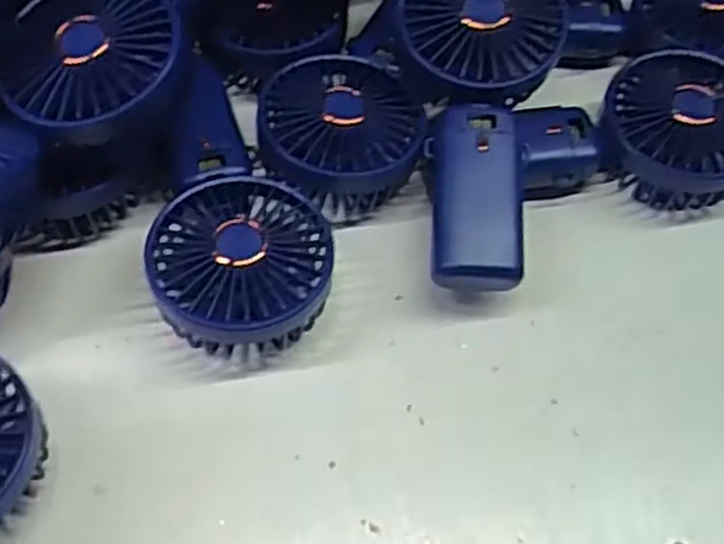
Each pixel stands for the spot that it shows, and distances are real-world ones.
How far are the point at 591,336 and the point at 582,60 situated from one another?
0.603ft

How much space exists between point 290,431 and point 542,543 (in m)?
0.122

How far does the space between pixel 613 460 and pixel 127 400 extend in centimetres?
23.0

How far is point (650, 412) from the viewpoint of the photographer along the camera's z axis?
0.416 m

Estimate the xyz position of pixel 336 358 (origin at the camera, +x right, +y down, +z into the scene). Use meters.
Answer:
(-0.013, 0.042, 0.406)

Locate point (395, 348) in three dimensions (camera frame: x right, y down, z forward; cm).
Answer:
(1.6, 3.8, 41.1)

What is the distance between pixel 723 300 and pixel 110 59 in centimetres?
33.2

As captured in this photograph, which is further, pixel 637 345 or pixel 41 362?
pixel 637 345

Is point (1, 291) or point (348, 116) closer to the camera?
point (1, 291)

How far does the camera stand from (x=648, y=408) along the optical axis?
1.369 ft

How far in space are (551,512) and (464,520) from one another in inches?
1.55

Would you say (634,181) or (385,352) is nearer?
(385,352)

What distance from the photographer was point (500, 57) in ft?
1.386

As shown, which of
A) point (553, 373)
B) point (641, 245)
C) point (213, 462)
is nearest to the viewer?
point (213, 462)

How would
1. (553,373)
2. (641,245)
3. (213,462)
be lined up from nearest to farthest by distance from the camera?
(213,462) < (553,373) < (641,245)

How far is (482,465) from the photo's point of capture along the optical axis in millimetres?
385

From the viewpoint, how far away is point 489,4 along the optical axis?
430mm

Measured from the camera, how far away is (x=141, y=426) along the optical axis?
38.2cm

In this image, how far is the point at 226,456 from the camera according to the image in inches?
14.91

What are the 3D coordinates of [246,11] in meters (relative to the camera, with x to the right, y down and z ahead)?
(-0.065, -0.146, 0.468)

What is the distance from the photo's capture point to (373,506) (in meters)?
0.370

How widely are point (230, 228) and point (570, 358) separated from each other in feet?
0.595

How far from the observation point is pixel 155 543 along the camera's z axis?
0.357m
